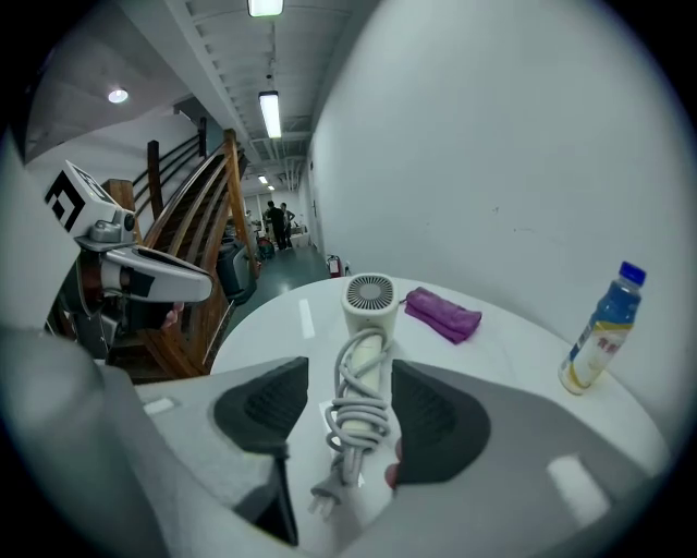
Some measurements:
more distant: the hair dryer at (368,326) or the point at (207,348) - The point at (207,348)
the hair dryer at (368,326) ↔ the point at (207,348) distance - 1626 millimetres
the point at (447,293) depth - 408 millimetres
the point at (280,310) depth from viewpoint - 397 millimetres
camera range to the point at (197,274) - 124 millimetres
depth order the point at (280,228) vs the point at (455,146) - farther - The point at (280,228)
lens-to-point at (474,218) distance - 380 millimetres
